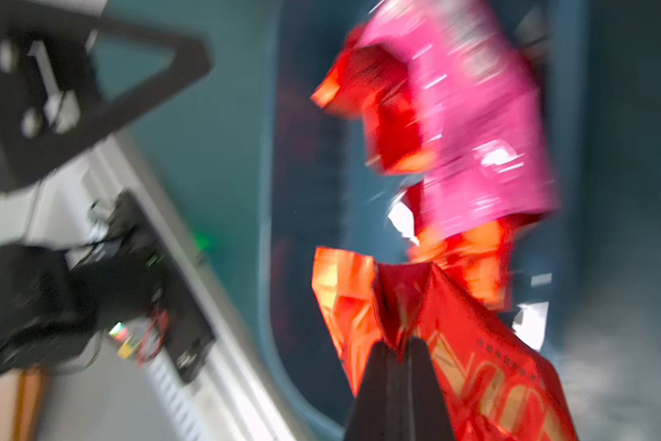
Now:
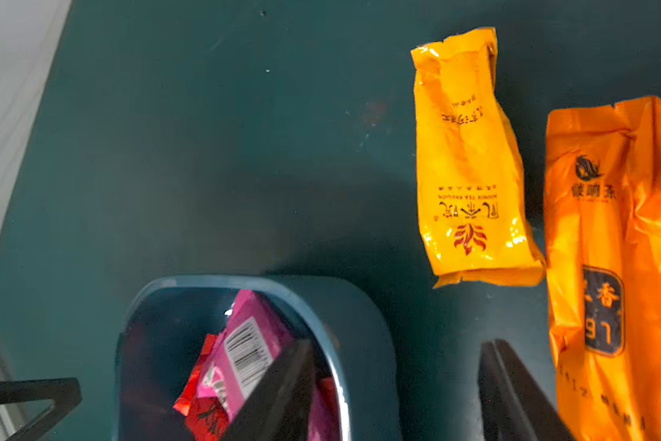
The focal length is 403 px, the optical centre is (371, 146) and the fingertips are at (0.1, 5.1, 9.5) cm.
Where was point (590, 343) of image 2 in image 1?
out of view
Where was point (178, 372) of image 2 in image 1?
[320, 62]
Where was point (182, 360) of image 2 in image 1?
[324, 52]
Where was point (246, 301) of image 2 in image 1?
out of view
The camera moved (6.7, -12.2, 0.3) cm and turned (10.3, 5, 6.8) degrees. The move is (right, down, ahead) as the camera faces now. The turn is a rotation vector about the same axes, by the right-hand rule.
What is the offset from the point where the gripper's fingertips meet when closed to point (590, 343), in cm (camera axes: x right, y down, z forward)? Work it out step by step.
Match in image 1: out of view, so can't triangulate
Estimated depth ≈ 14.5 cm
Right of the camera ≈ 7.9 cm
Down from the camera ≈ 6.6 cm
From the fingertips = (right, down, depth) - fingertips = (7.9, 6.6, 14.5) - (0.1, 5.1, 9.5) = (7.8, 1.5, 5.0) cm
Is that point where the fingertips would close? no
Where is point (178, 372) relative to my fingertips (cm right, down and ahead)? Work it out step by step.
Match in image 1: (320, 62)
Lens distortion: small, but non-square pixels can throw off triangulation
Estimated depth ≈ 24.9 cm
Right of the camera ≈ -12.0 cm
Down from the camera ≈ 13.1 cm
From the fingertips = (right, down, depth) - fingertips = (-12.0, 13.1, 24.9) - (0.1, 5.1, 9.5) = (-12.1, 8.0, 15.4) cm
Is that point where the fingertips would close? no
